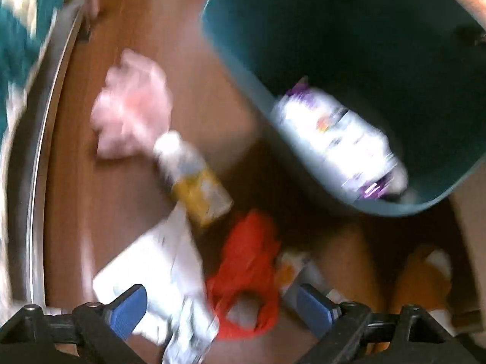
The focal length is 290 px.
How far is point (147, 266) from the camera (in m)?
0.328
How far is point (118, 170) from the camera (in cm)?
37.4
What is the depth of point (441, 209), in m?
0.467
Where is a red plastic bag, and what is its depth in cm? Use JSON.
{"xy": [248, 268], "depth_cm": 29.7}
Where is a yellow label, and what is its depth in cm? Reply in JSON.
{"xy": [192, 179], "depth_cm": 34.1}
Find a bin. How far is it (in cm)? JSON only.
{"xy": [396, 43], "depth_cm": 23.9}
